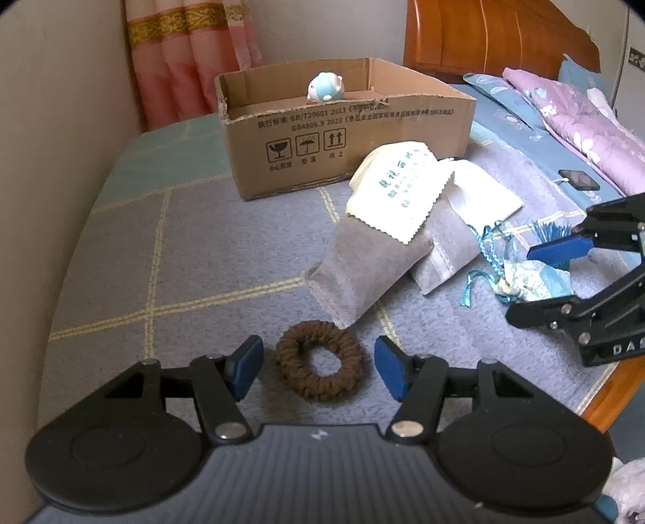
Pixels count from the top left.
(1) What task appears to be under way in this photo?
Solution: Possibly placing items into a box
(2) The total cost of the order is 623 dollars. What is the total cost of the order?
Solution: 623 dollars
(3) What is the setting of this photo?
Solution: The photo shows a bedroom, with various items resting on a covered bed.
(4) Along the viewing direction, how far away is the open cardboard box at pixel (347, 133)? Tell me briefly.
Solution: The distance from the camera to the open cardboard box at pixel (347, 133) is 239 millimeters.
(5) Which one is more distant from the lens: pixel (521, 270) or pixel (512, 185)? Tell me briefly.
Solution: Out of pixel (521, 270) and pixel (512, 185), the one further from the camera is pixel (512, 185).
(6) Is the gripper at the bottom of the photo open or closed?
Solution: It is open.
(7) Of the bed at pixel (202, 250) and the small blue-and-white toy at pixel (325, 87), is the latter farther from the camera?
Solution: Yes.
